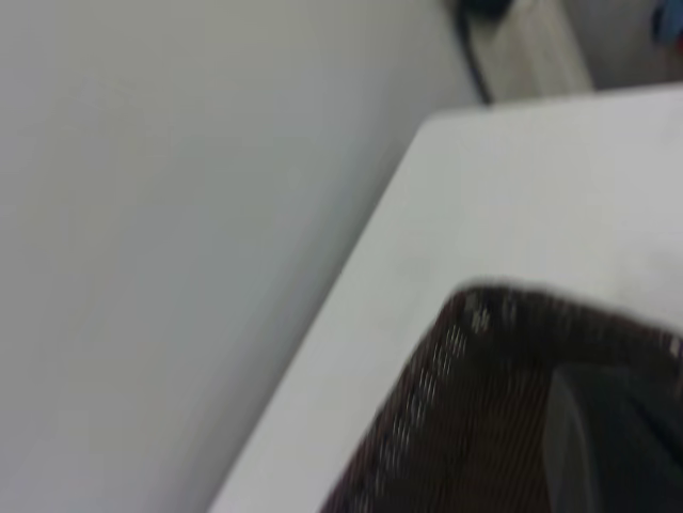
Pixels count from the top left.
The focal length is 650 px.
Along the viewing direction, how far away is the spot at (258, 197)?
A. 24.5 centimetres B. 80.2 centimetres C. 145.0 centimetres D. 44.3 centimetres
B
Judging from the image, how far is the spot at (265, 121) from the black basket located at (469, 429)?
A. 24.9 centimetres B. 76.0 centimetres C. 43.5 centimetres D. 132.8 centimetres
C
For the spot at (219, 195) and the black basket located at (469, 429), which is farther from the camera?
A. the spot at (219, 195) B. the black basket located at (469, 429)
A
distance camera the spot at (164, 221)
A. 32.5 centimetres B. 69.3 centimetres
B
